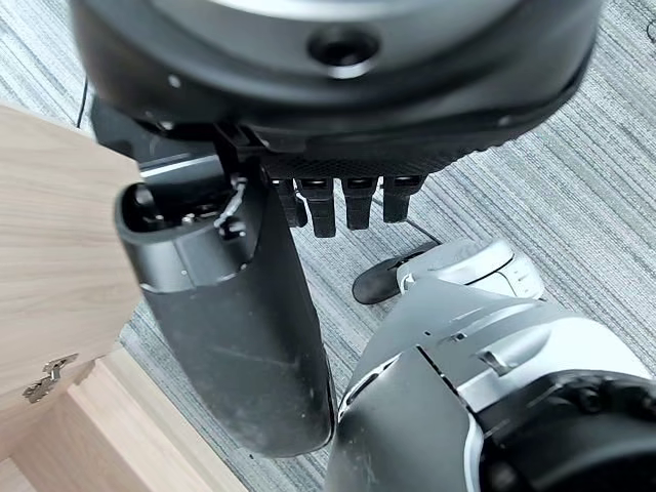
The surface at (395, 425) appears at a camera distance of 12.5 centimetres.
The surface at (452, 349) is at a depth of 14.6 centimetres.
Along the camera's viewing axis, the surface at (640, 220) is 57.1 centimetres out.
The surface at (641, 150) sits 56.1 centimetres from the camera.
